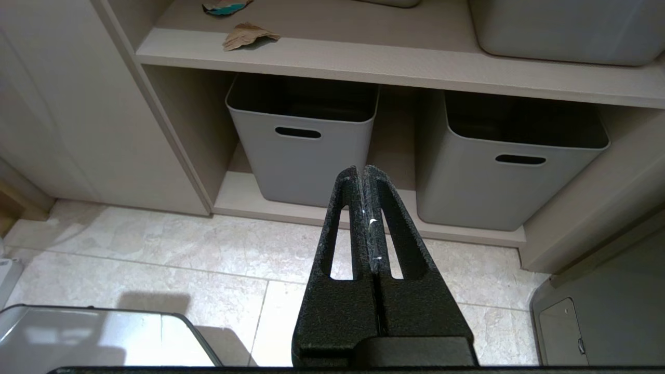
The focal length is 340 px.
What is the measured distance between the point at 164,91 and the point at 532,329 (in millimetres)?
816

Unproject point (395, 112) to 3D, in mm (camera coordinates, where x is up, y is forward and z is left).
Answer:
(218, 975, -183)

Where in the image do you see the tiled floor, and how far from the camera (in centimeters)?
(156, 260), 74.1 centimeters

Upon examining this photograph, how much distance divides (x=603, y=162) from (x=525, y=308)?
342mm

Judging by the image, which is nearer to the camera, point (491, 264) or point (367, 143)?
point (367, 143)

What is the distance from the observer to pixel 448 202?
2.183 feet

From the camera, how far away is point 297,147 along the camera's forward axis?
0.599 metres

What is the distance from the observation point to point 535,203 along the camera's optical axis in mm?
635

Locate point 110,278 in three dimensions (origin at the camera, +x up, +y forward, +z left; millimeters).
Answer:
(-196, 716, 480)

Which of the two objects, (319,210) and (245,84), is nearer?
(245,84)

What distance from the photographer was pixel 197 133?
2.161ft

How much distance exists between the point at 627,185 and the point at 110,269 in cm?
96.6

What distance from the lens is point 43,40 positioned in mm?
431

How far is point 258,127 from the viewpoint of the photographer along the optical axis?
568 mm

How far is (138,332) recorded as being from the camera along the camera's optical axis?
423mm

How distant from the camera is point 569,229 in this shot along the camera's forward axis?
0.594 metres

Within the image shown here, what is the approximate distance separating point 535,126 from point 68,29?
84.1cm

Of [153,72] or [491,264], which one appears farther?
[491,264]
